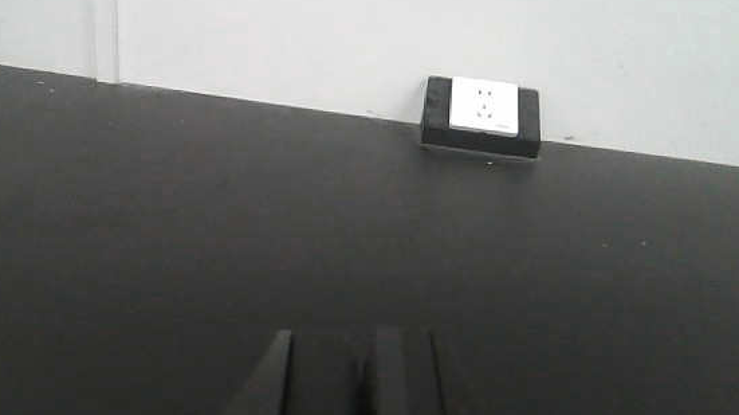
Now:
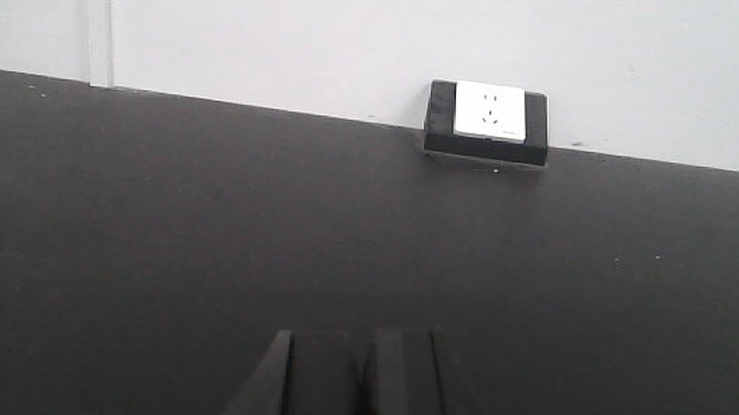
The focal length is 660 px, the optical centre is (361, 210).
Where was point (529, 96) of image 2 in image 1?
[522, 91]
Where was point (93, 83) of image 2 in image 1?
[99, 79]
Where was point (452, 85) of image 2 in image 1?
[448, 80]
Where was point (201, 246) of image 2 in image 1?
[211, 232]
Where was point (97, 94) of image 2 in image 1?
[104, 90]
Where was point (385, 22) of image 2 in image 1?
[383, 20]
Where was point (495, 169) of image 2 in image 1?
[489, 162]
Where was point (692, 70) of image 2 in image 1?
[679, 66]
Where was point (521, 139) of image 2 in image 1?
[514, 132]
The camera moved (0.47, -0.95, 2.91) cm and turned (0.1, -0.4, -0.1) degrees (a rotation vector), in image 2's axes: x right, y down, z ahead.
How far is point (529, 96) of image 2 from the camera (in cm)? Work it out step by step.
Same point in image 1: (522, 91)
Lens distortion: small
With the camera's turn undone = (522, 91) rotated by (-0.1, 0.4, 0.1) degrees = (527, 92)
Disparity in y = 92 - 96 = -4 px, too small to triangulate
Depth by eye ~ 84.2 cm
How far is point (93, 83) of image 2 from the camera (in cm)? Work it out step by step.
Same point in image 1: (99, 79)
Lens distortion: small
With the camera's turn undone = (99, 79) rotated by (-0.1, 0.4, 0.1) degrees = (105, 80)
Disparity in x = 105 - 93 = 12 px
Pixels from centre = 105 - 361 = -256 px
Depth = (focal length * move right - pixels from centre * move ahead) / disparity = (660 * 0.47 - (-256) * 2.91) / 12 = (310.2 - (-744.96)) / 12 = 1055.16 / 12 = 87.9 cm
